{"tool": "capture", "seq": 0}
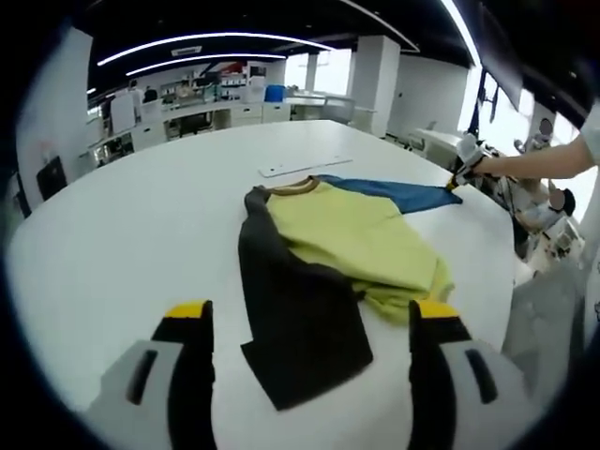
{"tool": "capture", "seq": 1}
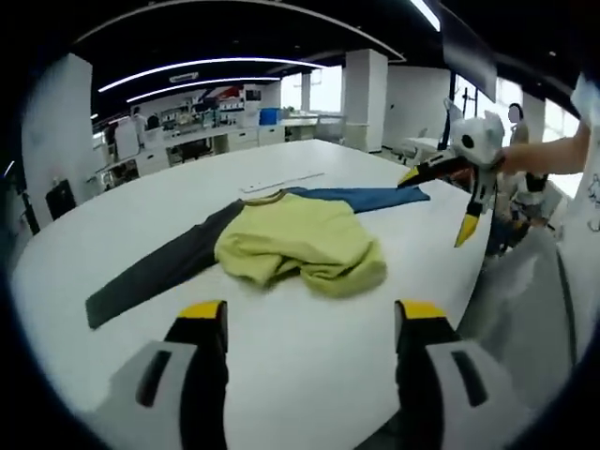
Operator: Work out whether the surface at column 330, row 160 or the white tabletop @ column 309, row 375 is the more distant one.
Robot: the surface at column 330, row 160
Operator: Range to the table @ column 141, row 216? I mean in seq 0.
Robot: 29.7 centimeters
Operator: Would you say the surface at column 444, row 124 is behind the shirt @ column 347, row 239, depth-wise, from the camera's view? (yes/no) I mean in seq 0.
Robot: yes
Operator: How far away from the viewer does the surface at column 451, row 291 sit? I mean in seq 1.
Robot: 25.6 centimeters
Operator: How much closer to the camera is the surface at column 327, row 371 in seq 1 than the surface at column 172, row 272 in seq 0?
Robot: 4.7 centimeters
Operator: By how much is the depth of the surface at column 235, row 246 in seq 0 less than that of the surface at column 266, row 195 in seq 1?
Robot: 26.6 centimeters
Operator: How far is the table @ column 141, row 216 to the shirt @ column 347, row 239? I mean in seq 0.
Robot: 40.1 centimeters
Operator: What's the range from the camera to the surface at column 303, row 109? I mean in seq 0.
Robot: 289.0 centimeters
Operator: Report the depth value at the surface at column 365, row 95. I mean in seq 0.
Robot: 377.2 centimeters
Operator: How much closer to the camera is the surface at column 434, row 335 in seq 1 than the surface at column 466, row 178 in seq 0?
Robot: 35.5 centimeters
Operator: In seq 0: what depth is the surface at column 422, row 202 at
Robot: 43.0 centimeters
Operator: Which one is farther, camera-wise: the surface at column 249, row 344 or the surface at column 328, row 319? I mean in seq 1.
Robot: the surface at column 328, row 319
